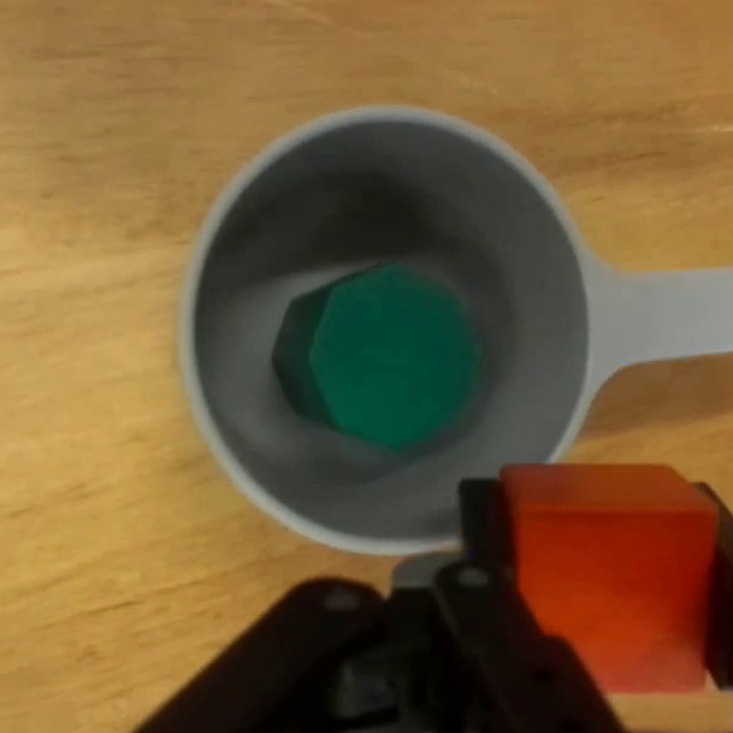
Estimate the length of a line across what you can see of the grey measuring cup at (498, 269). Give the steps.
Physical size ≈ 7.1 cm
Edge pixels: (420, 110), (578, 430)
Size in pixels = sqrt((578 - 420)^2 + (430 - 110)^2) = 357 px
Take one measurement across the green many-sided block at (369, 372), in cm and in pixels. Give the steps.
Physical size ≈ 3.7 cm
Edge pixels: (343, 432), (415, 271)
Size in pixels = sqrt((415 - 343)^2 + (432 - 271)^2) = 176 px
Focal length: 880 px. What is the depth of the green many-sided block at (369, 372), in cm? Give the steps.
Distance = focal length * physical size / size in pixels = 880 * 3.7 / 176 = 18.5 cm
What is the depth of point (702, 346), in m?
0.20
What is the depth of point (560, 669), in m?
0.10
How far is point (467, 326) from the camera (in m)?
0.19
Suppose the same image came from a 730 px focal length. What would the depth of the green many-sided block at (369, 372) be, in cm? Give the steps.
Distance = focal length * physical size / size in pixels = 730 * 3.7 / 176 = 15.3 cm
